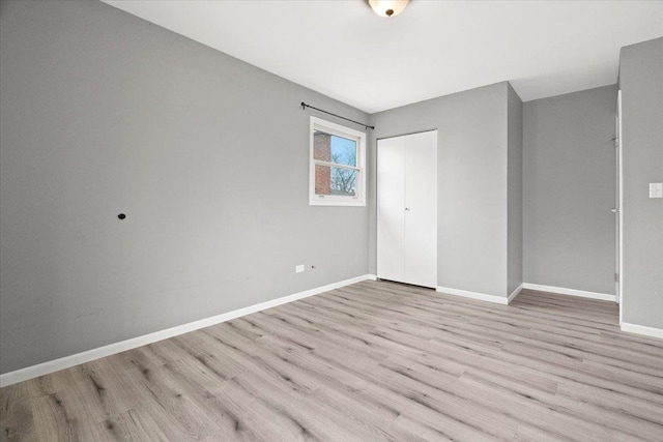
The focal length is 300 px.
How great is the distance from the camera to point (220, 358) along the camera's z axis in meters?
2.26

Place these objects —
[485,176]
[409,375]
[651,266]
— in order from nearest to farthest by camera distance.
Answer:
[409,375] < [651,266] < [485,176]

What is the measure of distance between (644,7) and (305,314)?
151 inches

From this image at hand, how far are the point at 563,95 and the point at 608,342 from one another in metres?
3.16

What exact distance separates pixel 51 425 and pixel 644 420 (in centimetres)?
307

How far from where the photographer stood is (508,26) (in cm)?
251

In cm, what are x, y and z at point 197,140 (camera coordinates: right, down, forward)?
(-124, -75, 279)

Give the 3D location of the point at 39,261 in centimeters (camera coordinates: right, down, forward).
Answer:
(-194, 27, 200)

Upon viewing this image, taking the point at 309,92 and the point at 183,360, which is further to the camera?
the point at 309,92

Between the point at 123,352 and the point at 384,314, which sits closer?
the point at 123,352

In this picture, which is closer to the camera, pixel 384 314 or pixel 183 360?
pixel 183 360

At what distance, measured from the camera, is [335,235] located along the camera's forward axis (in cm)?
430

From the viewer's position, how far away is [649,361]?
2.20 metres

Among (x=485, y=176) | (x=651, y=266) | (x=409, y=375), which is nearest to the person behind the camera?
(x=409, y=375)

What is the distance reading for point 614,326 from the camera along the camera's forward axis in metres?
2.89

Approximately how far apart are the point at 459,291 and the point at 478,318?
0.87 m

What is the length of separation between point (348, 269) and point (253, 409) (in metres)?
2.98

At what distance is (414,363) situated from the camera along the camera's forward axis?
217 cm

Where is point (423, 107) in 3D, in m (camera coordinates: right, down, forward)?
(1.31, -1.63, 4.32)

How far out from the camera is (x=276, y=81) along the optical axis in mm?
3461

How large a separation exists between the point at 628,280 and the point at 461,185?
6.13 feet

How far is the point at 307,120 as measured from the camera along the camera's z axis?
151 inches

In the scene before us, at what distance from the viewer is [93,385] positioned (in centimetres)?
190
